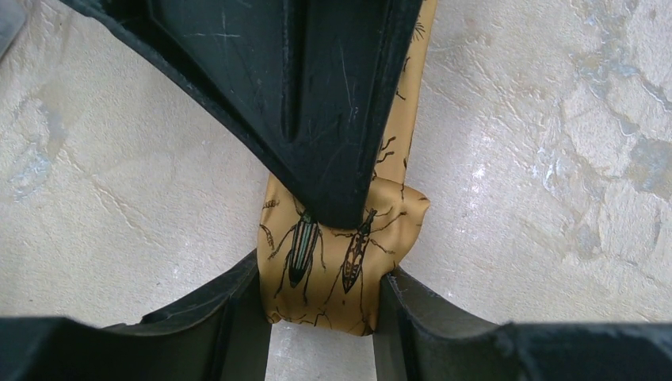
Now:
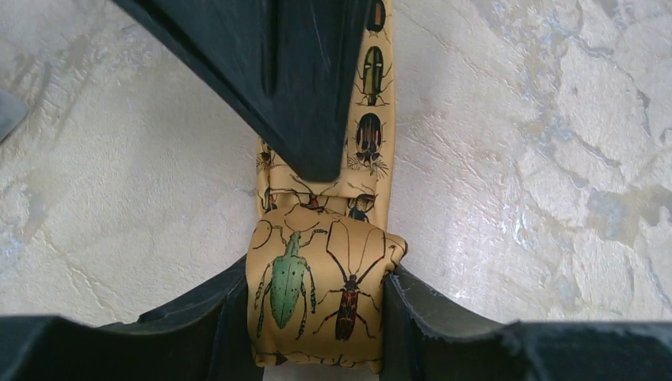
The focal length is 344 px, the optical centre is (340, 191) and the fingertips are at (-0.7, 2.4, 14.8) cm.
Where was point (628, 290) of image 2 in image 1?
[650, 243]
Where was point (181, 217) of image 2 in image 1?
[201, 143]
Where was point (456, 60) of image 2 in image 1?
out of view
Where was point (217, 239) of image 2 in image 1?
[238, 167]
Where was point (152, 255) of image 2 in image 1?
[175, 180]
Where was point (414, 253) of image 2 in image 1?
[438, 193]
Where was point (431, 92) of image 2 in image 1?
[478, 11]
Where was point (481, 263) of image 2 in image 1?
[504, 207]
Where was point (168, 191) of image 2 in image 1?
[185, 115]
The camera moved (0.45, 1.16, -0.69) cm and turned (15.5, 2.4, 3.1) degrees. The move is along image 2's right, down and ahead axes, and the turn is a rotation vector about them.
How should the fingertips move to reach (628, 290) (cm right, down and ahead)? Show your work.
Same point in image 1: (650, 243)
Lens distortion: small
Without the rotation = (650, 243) rotated by (-15.5, -2.4, -3.1) degrees = (651, 323)
Shift in y = 323 − 290 = 33 px
Pixels from centre = 323 − 191 = 132 px
Depth = (focal length × move down − pixels from centre × move ahead) ÷ shift = (344 × 1.16 − 132 × (-0.69)) ÷ 33 = (399.04 − (-91.08)) ÷ 33 = 490.12 ÷ 33 = 14.9 cm
Right of the camera ≈ 12.7 cm
Down from the camera ≈ 4.3 cm
From the fingertips = (right, down, depth) − fingertips = (12.7, 4.3, 14.9) − (-0.7, 2.4, 14.8) = (13.4, 1.9, 0.1) cm
If I closed now, would that point be between the fingertips? no
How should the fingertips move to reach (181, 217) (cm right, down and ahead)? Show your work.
Same point in image 1: (201, 143)
Lens distortion: small
Without the rotation = (201, 143) rotated by (-15.5, -2.4, -3.1) degrees = (184, 245)
Shift in y = 245 − 217 = 28 px
Pixels from centre = 245 − 191 = 54 px
Depth = (focal length × move down − pixels from centre × move ahead) ÷ shift = (344 × 1.16 − 54 × (-0.69)) ÷ 28 = (399.04 − (-37.26)) ÷ 28 = 436.3 ÷ 28 = 15.6 cm
Right of the camera = (x − centre x) × depth ÷ focal length = (181 − 340) × 15.6 ÷ 344 = -7.2 cm
Down from the camera = (y − centre y) × depth ÷ focal length = (217 − 191) × 15.6 ÷ 344 = 1.2 cm
From the fingertips = (right, down, depth) − fingertips = (-7.2, 1.2, 15.6) − (-0.7, 2.4, 14.8) = (-6.5, -1.2, 0.8) cm
If I closed now, would that point be between the fingertips? no
